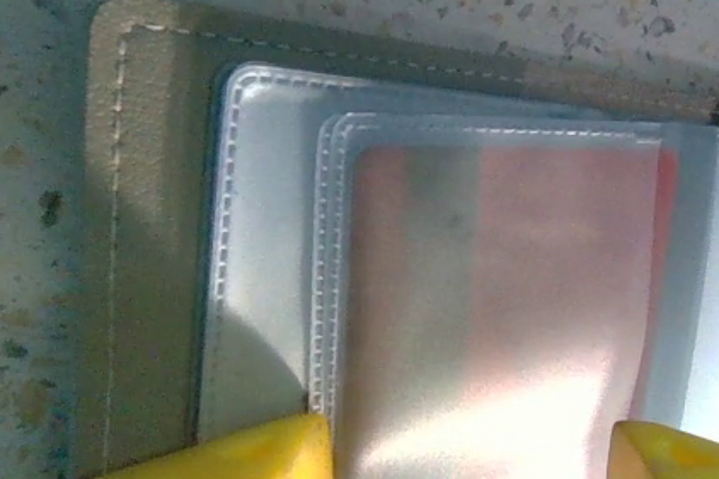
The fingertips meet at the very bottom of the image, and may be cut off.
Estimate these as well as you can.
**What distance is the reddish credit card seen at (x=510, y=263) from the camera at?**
about 10.0 centimetres

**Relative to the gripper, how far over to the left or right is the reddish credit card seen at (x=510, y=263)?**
right 0.6 centimetres

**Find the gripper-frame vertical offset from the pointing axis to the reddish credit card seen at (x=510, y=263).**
up 2.0 centimetres

